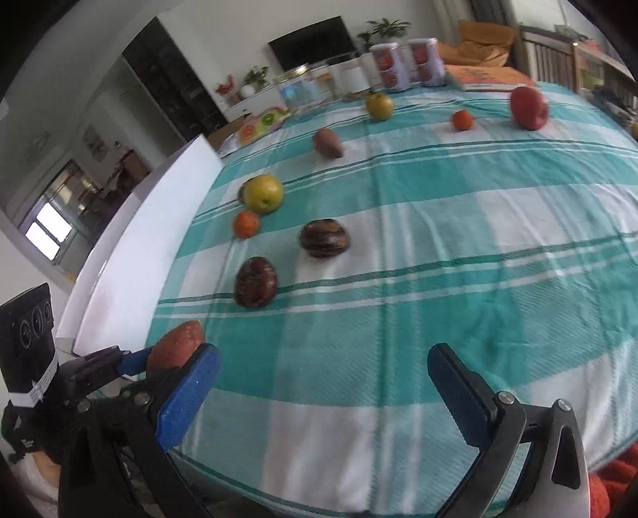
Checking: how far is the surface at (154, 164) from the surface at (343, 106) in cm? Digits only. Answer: 433.1
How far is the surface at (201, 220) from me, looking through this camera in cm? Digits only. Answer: 37.3
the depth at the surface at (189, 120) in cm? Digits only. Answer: 247.0
